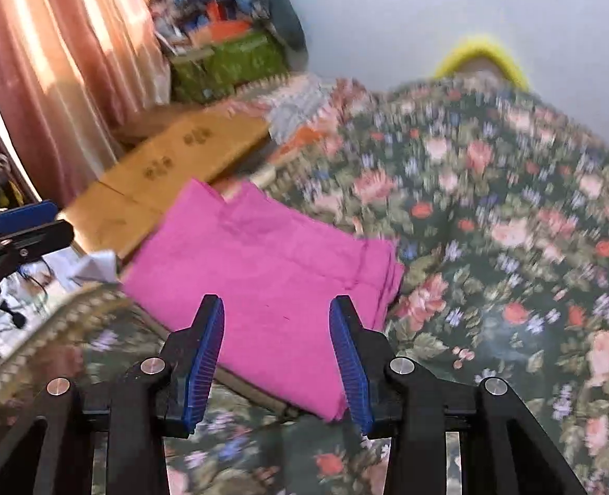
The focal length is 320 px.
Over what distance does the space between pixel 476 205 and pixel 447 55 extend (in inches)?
43.18

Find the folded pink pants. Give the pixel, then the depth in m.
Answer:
[268, 278], 0.280 m

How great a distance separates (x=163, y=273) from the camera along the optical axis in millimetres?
291

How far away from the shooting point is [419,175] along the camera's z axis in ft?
1.423

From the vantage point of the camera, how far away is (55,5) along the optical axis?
83.6cm

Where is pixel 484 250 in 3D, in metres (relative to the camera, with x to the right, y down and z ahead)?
(0.180, 0.005, 0.286)

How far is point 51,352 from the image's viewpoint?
0.264 m

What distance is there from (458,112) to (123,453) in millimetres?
576

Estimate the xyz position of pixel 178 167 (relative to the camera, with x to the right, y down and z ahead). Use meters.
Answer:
(-0.278, -0.176, 0.659)

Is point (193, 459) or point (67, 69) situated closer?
point (193, 459)

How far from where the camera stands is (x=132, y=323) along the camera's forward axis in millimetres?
305

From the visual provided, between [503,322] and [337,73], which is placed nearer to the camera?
[503,322]

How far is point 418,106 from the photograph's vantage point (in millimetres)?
513

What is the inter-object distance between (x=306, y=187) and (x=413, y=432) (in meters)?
0.457

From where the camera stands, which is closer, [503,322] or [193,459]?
[193,459]

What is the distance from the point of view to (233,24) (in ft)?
3.951

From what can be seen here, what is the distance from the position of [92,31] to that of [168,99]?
0.579 m

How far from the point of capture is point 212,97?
54.58 inches

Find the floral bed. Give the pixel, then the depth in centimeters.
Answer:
(518, 247), 28.0 centimeters
